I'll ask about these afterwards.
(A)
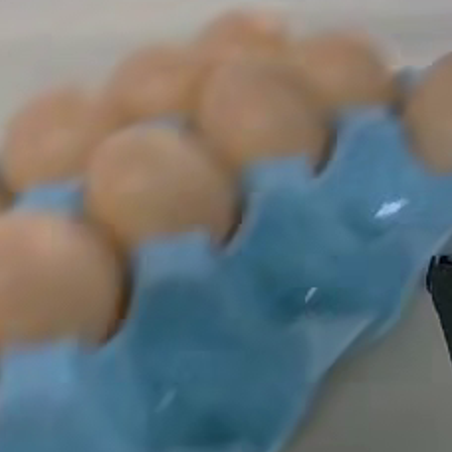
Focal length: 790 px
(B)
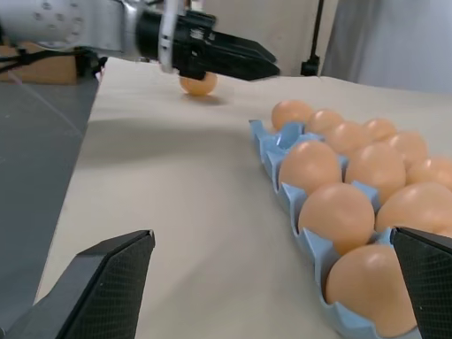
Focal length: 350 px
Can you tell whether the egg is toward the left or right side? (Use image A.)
left

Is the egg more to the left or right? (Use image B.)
right

